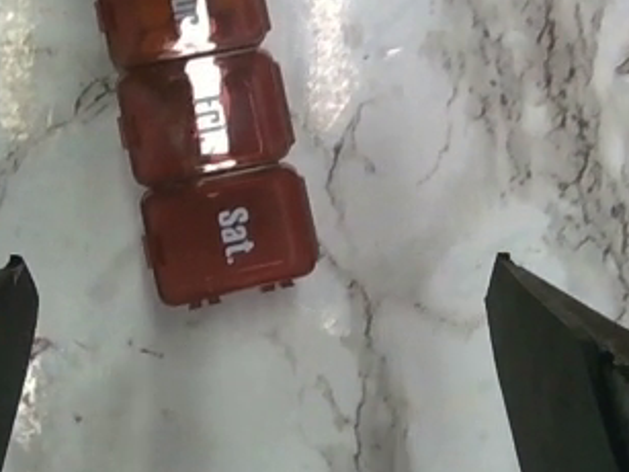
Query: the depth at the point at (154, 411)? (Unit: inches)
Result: It's about 8.6 inches away.
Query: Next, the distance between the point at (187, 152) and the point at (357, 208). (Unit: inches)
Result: It's about 2.2 inches.
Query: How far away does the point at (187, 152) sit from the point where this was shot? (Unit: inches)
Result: Around 7.5 inches.
